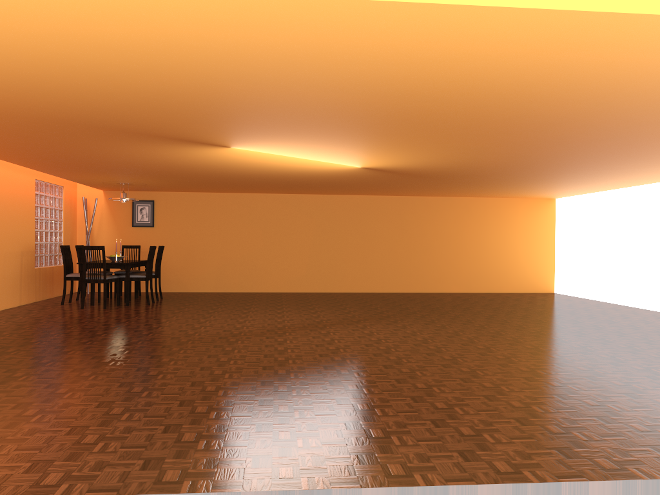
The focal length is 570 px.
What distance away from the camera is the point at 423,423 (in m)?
2.74

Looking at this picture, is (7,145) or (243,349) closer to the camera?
(243,349)

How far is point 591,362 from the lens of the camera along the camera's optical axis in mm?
4221

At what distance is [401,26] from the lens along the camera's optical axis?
224 centimetres

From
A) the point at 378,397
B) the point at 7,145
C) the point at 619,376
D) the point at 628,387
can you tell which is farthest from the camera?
the point at 7,145

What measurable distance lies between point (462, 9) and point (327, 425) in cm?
188

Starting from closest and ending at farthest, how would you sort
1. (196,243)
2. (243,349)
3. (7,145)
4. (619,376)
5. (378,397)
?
(378,397), (619,376), (243,349), (7,145), (196,243)

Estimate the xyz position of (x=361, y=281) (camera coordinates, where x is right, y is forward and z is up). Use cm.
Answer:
(55, 1008, -61)

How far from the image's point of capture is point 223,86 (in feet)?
10.3

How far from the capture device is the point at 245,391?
330 centimetres

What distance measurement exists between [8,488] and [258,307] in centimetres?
559

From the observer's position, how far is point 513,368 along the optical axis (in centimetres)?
398

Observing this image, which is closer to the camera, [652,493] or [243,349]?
[652,493]

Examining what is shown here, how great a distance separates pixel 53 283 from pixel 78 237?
1.21 m

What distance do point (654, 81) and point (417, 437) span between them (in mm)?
2173

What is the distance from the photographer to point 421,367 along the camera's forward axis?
401 centimetres

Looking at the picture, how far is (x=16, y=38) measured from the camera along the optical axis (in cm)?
242

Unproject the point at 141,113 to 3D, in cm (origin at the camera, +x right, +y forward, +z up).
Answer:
(-126, 382, 89)

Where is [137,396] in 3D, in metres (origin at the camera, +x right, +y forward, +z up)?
(-1.07, 3.18, -0.83)

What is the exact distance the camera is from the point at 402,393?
3295 millimetres

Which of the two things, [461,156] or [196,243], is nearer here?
[461,156]

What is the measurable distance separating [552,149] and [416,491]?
3.86m

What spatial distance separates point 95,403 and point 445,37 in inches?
98.6
